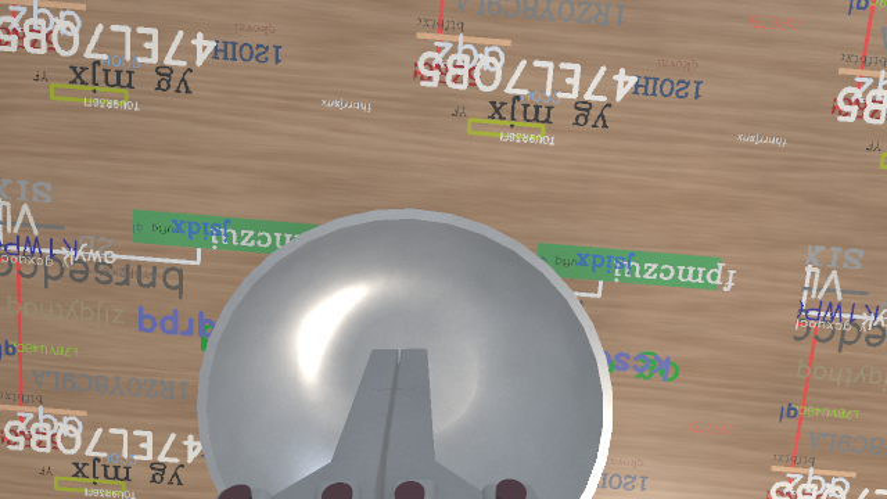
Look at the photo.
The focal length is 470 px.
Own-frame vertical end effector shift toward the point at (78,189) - Up.
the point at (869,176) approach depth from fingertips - 66 millimetres.
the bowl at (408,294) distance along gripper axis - 58 millimetres.
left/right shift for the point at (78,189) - Left: 125 millimetres.
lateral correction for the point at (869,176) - Right.
